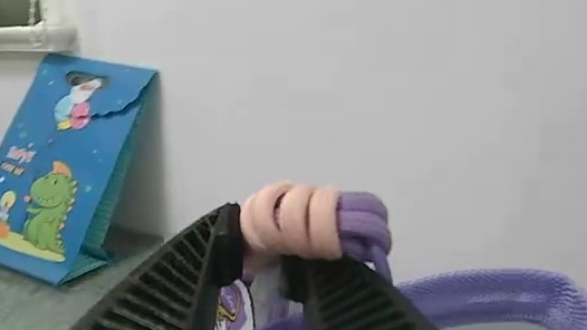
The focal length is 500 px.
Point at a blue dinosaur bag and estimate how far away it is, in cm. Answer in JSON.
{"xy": [41, 209], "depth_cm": 59.3}
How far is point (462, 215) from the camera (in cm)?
51.3
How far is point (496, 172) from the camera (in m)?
0.494
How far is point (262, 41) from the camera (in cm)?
56.2
